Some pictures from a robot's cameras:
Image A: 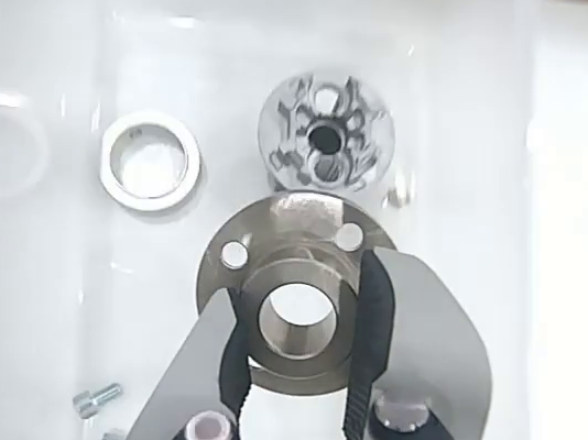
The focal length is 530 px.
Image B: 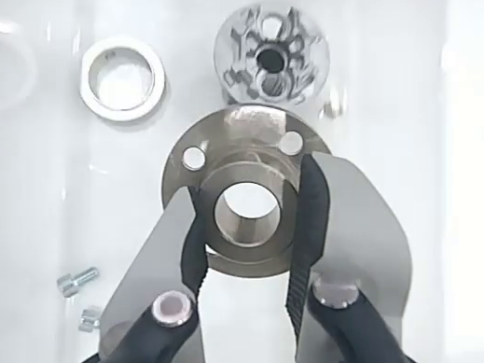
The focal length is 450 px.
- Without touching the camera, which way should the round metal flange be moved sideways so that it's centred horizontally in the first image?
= right
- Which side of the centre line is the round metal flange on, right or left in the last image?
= left
